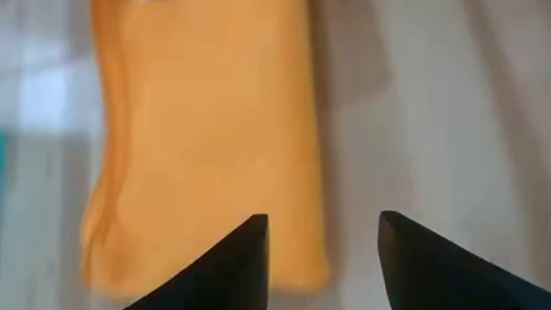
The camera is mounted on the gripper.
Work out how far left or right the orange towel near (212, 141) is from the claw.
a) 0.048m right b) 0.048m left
b) 0.048m left
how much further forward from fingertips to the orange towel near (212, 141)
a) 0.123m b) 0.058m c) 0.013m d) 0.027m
a) 0.123m
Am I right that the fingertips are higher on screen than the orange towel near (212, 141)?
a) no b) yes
a) no
